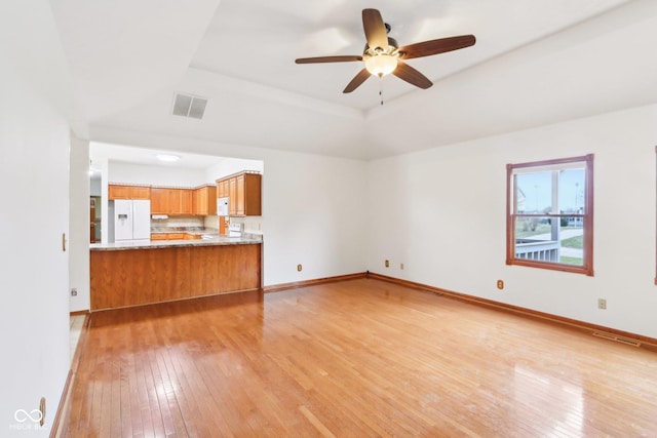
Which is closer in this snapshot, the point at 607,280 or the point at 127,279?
the point at 607,280

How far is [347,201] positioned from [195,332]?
13.0 ft

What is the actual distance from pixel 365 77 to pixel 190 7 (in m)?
1.60

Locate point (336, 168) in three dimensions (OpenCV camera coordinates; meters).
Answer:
(0.16, -1.02, 6.51)

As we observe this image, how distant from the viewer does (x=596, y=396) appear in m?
2.38

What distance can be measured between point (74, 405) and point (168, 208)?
686 centimetres

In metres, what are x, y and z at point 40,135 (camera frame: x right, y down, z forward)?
(-1.45, -0.42, 1.62)

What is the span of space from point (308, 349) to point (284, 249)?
2.80 meters

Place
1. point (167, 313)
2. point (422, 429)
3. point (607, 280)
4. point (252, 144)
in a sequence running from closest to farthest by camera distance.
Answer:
point (422, 429)
point (607, 280)
point (167, 313)
point (252, 144)

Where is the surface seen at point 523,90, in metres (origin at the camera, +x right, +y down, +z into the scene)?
(2.26, -1.49, 3.72)

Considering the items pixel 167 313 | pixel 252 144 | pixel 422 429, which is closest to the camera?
pixel 422 429

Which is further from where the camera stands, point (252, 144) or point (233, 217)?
point (233, 217)

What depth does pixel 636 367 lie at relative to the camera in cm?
282

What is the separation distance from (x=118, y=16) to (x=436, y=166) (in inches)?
187

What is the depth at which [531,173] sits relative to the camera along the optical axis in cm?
436

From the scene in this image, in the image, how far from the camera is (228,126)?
4.79 metres

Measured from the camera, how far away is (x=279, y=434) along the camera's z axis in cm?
197

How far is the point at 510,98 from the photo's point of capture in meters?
3.90

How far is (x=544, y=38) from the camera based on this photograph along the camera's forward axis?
3174 millimetres

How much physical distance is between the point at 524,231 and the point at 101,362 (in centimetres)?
516

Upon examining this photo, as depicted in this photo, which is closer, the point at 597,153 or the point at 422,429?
the point at 422,429

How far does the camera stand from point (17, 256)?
51.1 inches

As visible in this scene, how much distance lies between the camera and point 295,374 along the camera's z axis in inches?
106
